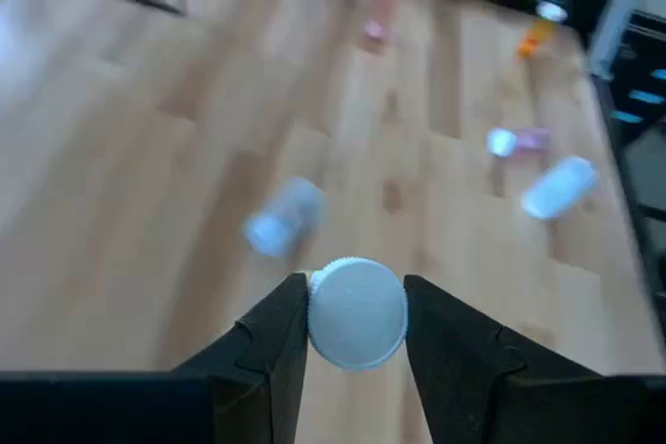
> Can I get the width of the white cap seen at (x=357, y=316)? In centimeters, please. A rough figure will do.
2 centimetres
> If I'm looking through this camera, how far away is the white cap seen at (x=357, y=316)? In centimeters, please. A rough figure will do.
9 centimetres
